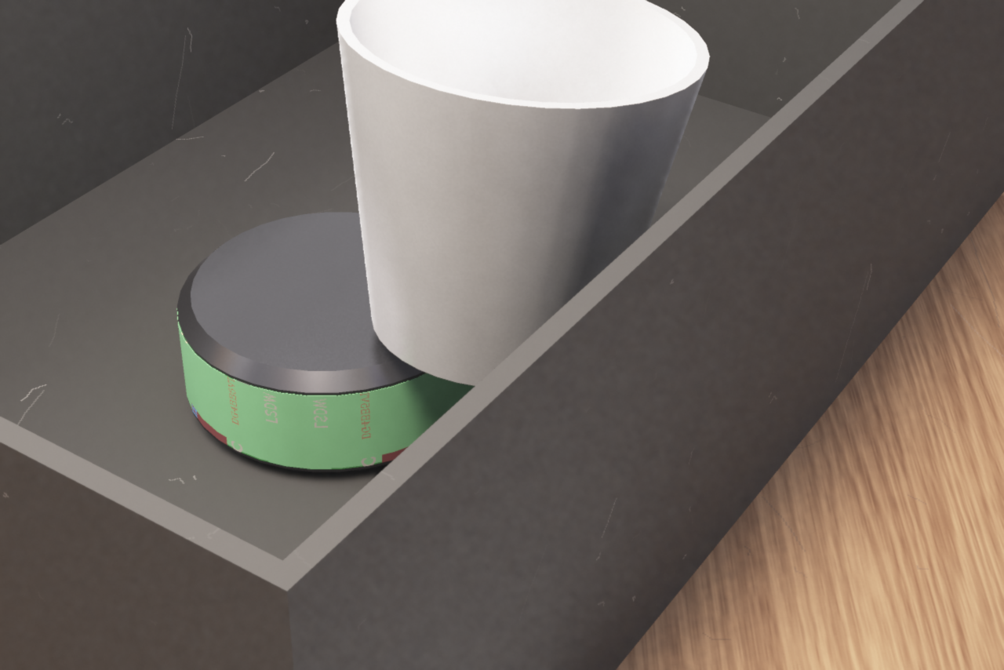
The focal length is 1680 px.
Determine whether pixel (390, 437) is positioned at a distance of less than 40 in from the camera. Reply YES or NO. YES
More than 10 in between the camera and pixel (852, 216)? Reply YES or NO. YES
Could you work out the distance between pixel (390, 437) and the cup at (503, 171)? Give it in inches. approximately 3.9 in
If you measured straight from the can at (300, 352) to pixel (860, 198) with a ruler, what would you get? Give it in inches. approximately 6.0 in
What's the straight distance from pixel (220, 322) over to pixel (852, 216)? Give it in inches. approximately 6.7 in
